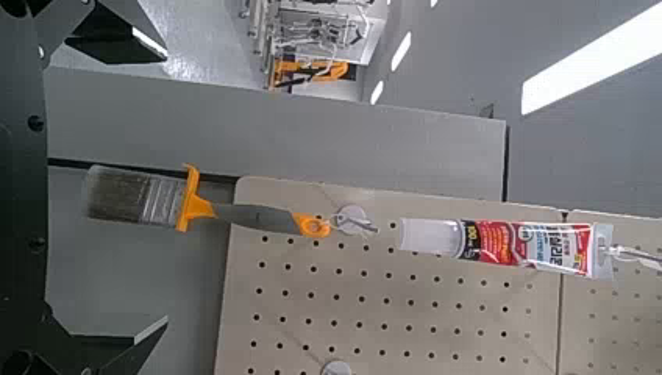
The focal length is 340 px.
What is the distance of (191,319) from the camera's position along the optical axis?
389mm

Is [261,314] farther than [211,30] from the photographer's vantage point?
No

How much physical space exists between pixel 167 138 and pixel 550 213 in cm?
46.9

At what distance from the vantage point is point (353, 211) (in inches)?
14.93

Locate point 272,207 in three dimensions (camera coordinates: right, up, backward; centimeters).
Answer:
(-6.2, -1.6, -34.8)

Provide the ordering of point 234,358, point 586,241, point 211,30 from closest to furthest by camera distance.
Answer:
1. point 586,241
2. point 234,358
3. point 211,30

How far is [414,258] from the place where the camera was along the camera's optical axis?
1.287 feet

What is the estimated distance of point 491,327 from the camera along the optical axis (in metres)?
0.395

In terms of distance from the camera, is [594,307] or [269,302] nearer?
[269,302]

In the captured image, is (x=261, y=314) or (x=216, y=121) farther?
(x=216, y=121)

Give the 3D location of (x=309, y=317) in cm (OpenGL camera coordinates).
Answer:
(-2.6, -14.1, -37.7)

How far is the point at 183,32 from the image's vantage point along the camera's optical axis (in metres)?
1.712

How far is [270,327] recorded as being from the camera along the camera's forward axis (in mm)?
373

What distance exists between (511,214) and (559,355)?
17.8 cm

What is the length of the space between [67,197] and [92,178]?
6.8 cm

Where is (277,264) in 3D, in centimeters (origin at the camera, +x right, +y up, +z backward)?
(-6.2, -8.2, -37.8)

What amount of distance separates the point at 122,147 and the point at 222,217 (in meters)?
0.171

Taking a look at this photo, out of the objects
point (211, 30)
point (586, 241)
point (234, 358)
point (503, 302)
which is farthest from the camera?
point (211, 30)

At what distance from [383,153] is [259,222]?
185mm

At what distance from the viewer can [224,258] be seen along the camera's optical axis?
393mm

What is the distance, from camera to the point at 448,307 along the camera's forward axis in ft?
1.288

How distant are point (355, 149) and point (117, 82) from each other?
0.982 feet

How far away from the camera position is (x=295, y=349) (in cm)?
37.4
